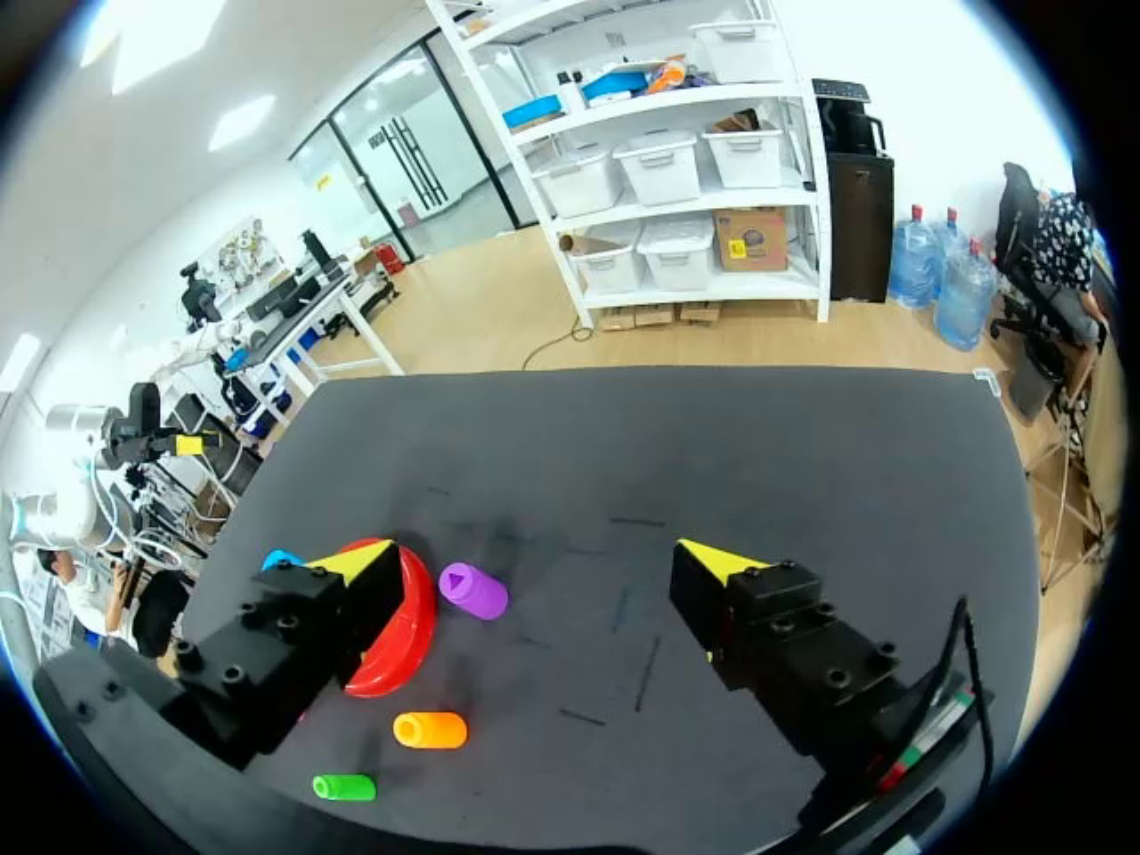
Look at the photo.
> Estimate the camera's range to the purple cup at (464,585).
24.8 centimetres
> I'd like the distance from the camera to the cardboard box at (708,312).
139.2 centimetres
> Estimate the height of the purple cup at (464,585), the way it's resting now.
5.2 centimetres
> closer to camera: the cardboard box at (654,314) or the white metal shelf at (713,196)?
the white metal shelf
